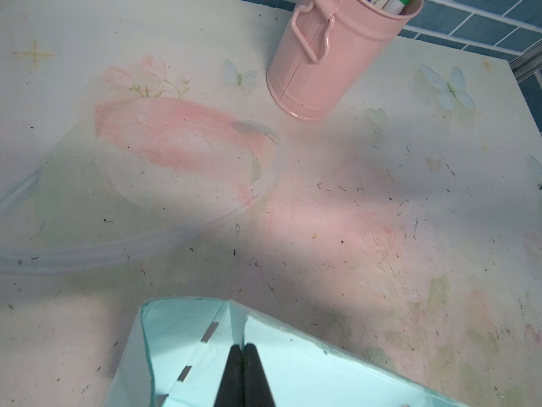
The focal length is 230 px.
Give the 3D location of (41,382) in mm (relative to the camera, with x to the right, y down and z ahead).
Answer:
(-158, 115, 129)

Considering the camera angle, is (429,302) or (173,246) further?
(429,302)

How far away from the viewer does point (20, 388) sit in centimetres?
12.4

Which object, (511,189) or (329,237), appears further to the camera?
(511,189)

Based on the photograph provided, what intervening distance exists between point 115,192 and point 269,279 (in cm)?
15.9

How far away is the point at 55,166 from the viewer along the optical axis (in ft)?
0.57

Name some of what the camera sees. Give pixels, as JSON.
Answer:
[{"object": "box", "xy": [192, 352]}]

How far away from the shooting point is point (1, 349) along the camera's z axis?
12.6cm

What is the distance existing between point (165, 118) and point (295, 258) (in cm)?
18.7

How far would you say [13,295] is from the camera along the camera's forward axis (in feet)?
0.45

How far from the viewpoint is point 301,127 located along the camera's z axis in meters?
0.29

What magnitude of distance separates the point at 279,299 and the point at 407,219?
7.83 inches

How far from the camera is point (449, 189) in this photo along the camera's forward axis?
0.36 metres

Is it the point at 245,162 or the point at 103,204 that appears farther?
the point at 245,162

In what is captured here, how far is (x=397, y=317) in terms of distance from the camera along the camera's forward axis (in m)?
0.26

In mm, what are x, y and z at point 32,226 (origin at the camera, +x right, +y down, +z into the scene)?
(-187, 16, 155)

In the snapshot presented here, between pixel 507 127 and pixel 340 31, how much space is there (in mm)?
446

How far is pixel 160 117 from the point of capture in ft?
0.74
